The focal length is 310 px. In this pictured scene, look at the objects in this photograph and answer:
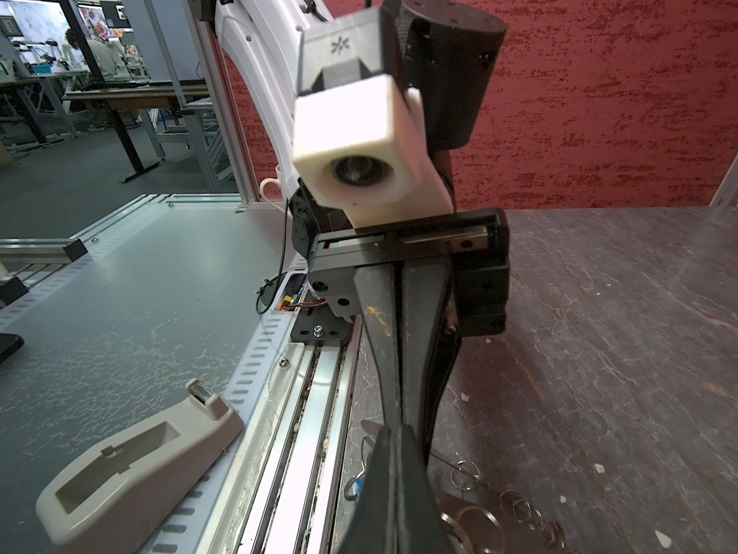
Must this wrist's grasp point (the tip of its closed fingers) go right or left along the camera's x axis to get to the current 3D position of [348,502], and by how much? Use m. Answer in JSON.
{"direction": "left", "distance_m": 0.021}

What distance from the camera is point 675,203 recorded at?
0.629 meters

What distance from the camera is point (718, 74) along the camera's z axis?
19.62 inches

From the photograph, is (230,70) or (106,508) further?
(230,70)

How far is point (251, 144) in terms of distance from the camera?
65.4 cm

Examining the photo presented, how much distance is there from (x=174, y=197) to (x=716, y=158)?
117.0 cm

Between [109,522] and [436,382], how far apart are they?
234 mm

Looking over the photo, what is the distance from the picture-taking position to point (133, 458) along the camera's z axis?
0.248 m

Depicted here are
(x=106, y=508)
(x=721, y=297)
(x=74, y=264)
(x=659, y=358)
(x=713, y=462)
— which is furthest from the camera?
(x=74, y=264)

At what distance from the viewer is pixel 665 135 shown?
0.561 m

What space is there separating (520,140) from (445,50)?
1.782 feet

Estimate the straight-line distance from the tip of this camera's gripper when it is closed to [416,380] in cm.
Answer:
3.1

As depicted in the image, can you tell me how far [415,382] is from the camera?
0.397ft

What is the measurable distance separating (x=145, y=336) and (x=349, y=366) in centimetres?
26.0

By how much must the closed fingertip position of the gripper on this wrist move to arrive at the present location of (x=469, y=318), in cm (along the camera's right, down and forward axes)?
(5.0, -2.7, 7.3)

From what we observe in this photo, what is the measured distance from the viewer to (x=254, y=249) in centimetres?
55.3

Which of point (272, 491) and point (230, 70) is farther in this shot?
point (230, 70)

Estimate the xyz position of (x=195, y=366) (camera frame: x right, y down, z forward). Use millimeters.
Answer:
(-190, 93, 362)

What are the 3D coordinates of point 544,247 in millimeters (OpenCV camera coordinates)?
(292, -46, 495)

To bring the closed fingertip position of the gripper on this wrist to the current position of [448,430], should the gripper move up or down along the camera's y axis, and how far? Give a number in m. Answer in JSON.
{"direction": "down", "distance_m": 0.082}

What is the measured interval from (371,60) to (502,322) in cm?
13.5

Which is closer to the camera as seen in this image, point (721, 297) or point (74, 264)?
point (721, 297)

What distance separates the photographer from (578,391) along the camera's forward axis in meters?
0.297

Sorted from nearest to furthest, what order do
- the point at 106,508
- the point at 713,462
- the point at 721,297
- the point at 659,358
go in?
the point at 106,508
the point at 713,462
the point at 659,358
the point at 721,297

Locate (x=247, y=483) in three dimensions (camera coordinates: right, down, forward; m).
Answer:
(-0.097, 0.157, 0.265)

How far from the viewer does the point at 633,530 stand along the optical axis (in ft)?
0.697

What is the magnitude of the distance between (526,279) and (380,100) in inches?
16.68
